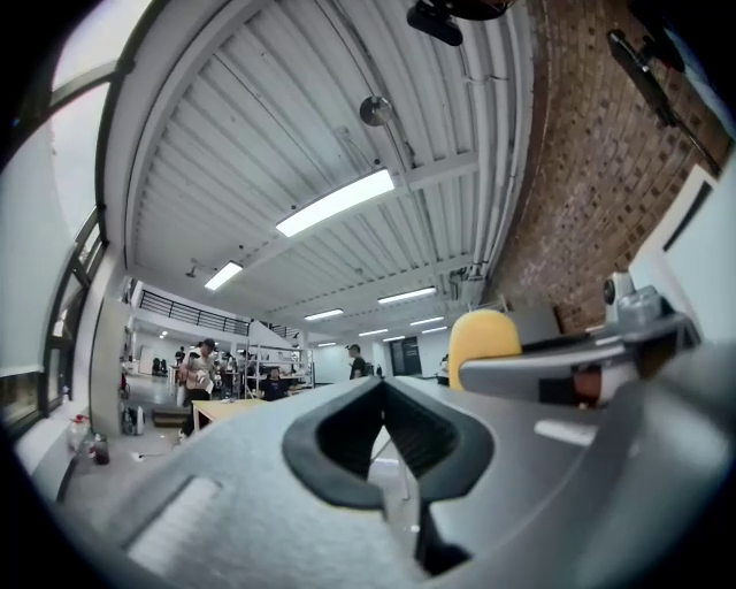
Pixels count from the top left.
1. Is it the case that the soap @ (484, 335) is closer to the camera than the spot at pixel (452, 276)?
Yes.
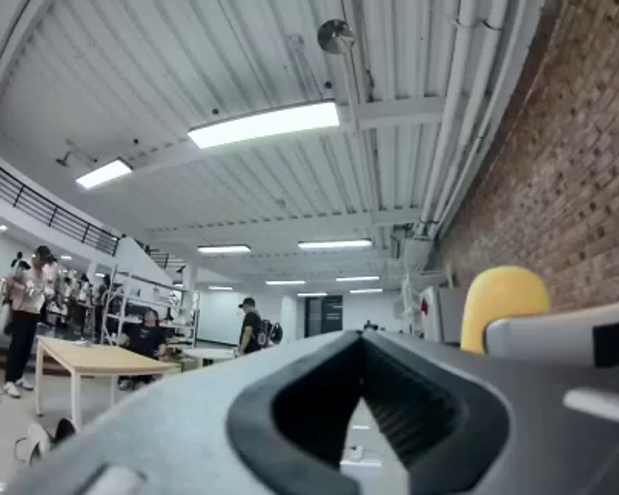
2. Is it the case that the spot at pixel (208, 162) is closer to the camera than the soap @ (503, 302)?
No.
